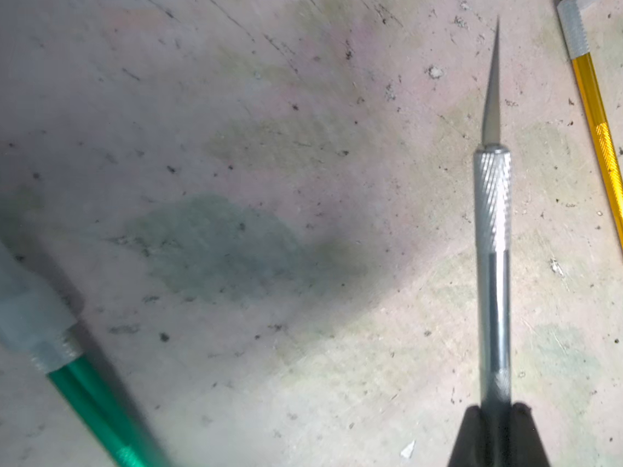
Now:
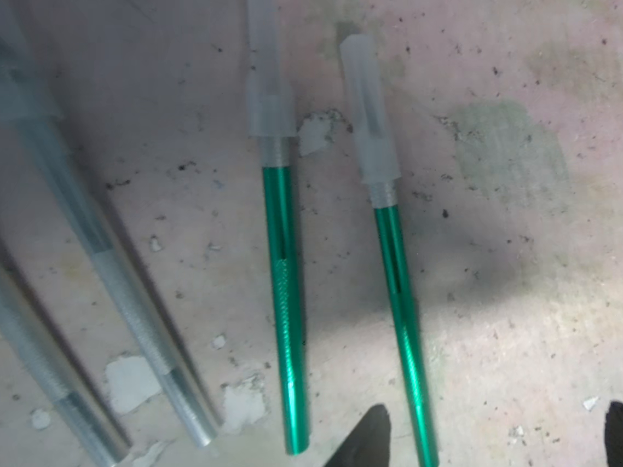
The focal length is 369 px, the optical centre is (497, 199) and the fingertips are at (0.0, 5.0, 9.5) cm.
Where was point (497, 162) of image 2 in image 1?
[212, 263]
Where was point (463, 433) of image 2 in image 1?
out of view
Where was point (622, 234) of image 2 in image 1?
[384, 284]
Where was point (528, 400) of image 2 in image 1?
out of view
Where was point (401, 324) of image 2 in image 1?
out of view
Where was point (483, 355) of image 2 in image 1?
[270, 459]
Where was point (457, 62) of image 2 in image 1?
[115, 173]
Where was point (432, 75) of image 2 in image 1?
[84, 195]
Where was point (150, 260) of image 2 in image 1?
out of view
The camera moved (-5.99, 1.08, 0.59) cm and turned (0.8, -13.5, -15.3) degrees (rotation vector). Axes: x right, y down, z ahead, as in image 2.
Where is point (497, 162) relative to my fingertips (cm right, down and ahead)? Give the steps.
In image 1: (212, 263)
Lens distortion: small
With the camera's turn undone = (212, 263) rotated by (-0.8, 13.5, 15.3) degrees = (324, 203)
Disparity in x = 324 − 497 = -173 px
Pixels from centre = 324 − 497 = -173 px
Depth = (focal length × move right − pixels from centre × move ahead) / disparity = (369 × (-5.99) − (-173) × 0.59) / (-173) = (-2210.31 − (-102.07)) / (-173) = -2108.24 / (-173) = 12.2 cm
Right of the camera = (x − centre x) × depth / focal length = (497 − 497) × 12.2 / 369 = 0.0 cm
Down from the camera = (y − centre y) × depth / focal length = (162 − 199) × 12.2 / 369 = -1.2 cm
Offset = (right, down, depth) − fingertips = (0.0, -1.2, 12.2) − (0.0, 5.0, 9.5) = (0.0, -6.2, 2.7) cm
If I closed now, would that point be between the fingertips? no
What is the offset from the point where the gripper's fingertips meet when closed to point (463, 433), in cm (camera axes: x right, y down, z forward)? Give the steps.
In image 1: out of view, so can't triangulate
Depth by eye ≈ 13.7 cm
Right of the camera ≈ -1.2 cm
Down from the camera ≈ 8.1 cm
Offset = (right, down, depth) − fingertips = (-1.2, 8.1, 13.7) − (0.0, 5.0, 9.5) = (-1.2, 3.1, 4.2) cm
If I closed now, would that point be between the fingertips? no
